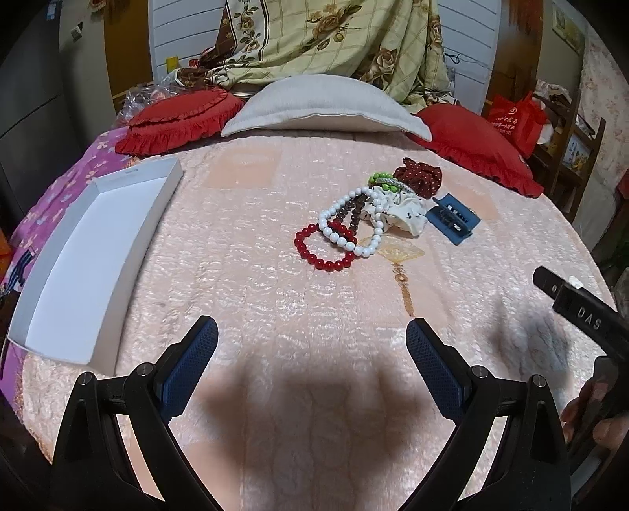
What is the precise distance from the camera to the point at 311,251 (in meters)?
0.25

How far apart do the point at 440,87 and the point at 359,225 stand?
3.304 feet

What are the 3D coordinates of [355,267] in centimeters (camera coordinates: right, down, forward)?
(4.4, 1.0, 23.7)

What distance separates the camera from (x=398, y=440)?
0.13m

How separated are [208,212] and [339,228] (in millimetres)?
164

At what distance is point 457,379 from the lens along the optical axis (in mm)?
62

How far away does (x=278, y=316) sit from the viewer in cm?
19.8

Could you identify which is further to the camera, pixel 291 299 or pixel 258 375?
pixel 291 299

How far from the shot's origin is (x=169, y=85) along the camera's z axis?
66.4cm

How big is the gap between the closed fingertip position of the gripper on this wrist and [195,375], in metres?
0.07

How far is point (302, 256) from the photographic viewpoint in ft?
0.79

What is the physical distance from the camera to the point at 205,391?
14.9 centimetres

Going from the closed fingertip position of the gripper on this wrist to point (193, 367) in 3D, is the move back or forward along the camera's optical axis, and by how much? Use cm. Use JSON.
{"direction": "back", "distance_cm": 5.0}

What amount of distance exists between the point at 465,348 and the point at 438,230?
0.525 feet

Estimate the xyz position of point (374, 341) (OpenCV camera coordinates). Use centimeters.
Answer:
(5.2, 7.0, 18.5)

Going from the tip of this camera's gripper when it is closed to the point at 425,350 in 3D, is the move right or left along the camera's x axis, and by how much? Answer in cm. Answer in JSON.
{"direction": "right", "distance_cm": 4.8}

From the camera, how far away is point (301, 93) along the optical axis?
1.351ft

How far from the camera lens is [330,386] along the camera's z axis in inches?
6.32

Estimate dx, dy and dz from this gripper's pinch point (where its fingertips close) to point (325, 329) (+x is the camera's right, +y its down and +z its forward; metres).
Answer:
(0.012, 0.024, 0.061)

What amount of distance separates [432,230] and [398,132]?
1.131 feet

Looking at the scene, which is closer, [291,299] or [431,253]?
[291,299]

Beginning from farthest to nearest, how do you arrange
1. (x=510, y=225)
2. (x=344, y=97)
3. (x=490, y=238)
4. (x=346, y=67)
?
(x=346, y=67)
(x=344, y=97)
(x=510, y=225)
(x=490, y=238)

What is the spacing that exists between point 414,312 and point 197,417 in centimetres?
20.3

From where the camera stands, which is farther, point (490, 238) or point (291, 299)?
point (490, 238)

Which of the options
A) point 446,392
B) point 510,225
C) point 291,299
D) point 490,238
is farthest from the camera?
point 510,225

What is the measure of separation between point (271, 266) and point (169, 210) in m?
0.18

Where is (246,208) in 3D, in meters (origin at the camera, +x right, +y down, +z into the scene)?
(-0.080, -0.060, 0.290)
